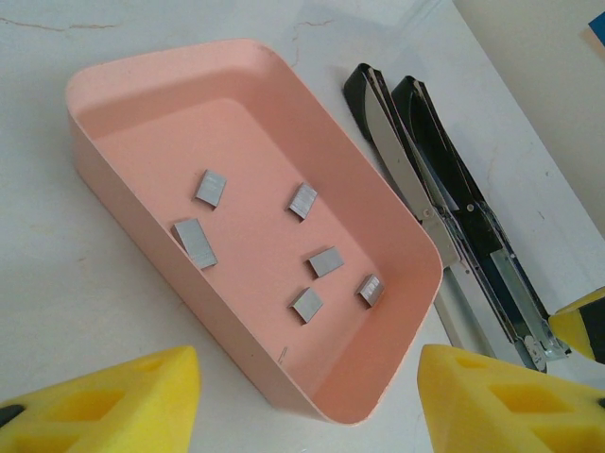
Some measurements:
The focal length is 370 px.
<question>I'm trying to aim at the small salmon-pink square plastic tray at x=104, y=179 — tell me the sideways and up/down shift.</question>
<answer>0.081 meters to the left, 0.025 meters up</answer>
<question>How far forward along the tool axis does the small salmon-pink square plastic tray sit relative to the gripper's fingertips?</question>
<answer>approximately 0.071 meters</answer>
